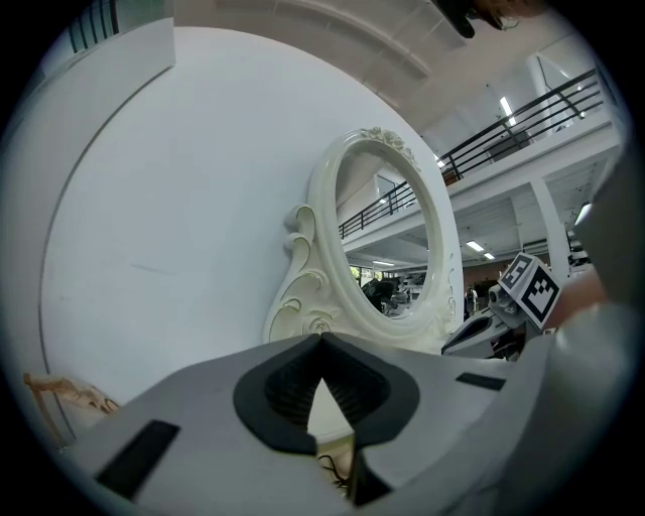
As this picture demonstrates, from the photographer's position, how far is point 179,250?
0.226 m

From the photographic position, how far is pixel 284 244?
0.312m

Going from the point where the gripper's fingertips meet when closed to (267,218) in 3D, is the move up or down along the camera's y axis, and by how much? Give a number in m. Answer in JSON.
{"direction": "up", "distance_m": 0.133}

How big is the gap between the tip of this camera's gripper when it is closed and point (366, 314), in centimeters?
21.2

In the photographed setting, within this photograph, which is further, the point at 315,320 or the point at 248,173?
the point at 248,173

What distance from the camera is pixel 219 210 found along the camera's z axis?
267 mm

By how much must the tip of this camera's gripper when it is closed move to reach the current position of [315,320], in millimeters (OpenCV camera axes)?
(-17, 59, 137)

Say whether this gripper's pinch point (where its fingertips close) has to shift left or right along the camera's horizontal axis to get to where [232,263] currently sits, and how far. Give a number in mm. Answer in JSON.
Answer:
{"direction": "left", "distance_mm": 177}

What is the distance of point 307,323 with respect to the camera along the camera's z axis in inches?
9.51

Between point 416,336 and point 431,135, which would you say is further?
point 431,135

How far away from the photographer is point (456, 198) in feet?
6.958

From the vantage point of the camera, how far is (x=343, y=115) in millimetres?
484

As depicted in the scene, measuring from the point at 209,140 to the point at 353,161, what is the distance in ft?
1.322

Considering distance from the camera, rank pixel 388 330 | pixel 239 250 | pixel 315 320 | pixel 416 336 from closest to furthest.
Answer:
pixel 315 320 → pixel 239 250 → pixel 388 330 → pixel 416 336

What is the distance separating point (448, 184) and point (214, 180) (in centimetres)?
355.8

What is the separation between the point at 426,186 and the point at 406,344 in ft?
1.865

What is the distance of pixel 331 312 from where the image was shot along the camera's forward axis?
27.3 centimetres

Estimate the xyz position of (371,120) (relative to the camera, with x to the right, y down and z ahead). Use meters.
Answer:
(0.241, -0.652, 0.567)

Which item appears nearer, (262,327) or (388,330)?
(262,327)

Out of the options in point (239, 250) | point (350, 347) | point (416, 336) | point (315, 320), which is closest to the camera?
point (350, 347)

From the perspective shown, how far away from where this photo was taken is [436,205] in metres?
0.510

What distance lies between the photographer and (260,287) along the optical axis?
0.278 meters

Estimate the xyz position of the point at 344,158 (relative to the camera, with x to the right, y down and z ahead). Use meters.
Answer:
(0.062, -0.262, 0.367)

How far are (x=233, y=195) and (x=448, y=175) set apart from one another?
3773 mm

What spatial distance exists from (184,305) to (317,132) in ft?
1.885

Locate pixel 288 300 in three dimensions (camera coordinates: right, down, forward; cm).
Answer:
(-5.5, 7.7, 24.9)

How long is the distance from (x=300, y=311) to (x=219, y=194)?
290 millimetres
